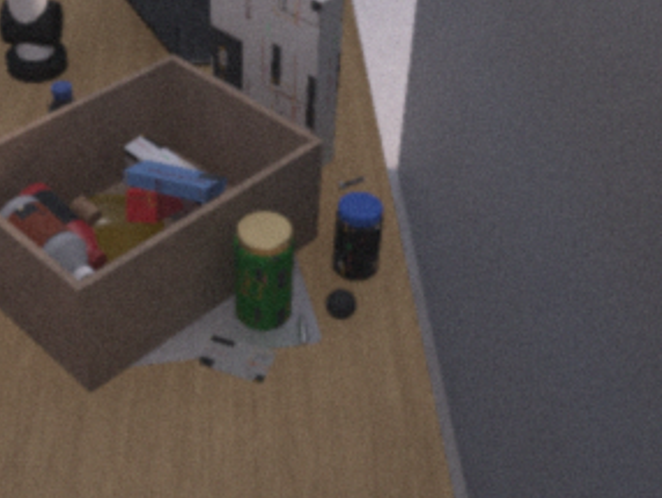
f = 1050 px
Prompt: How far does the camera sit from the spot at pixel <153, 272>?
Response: 123 cm.

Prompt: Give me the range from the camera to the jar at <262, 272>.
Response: 127 cm.

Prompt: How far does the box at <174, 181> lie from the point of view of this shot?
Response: 131 cm.

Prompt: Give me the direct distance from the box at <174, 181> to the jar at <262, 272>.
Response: 16 cm.

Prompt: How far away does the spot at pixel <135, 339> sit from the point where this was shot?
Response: 127 cm.

